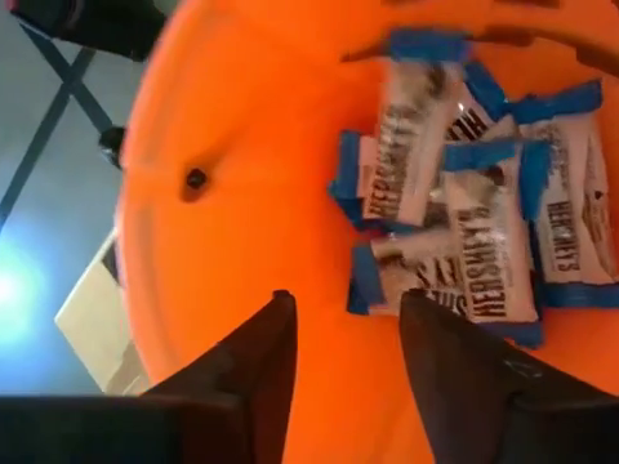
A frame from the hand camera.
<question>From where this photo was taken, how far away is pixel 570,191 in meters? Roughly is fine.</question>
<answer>Approx. 0.17m</answer>
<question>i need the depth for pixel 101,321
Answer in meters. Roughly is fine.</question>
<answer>Approx. 0.34m</answer>
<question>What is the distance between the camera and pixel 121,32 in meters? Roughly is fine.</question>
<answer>Approx. 1.18m</answer>
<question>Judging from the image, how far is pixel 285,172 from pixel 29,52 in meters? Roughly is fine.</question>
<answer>Approx. 1.86m</answer>
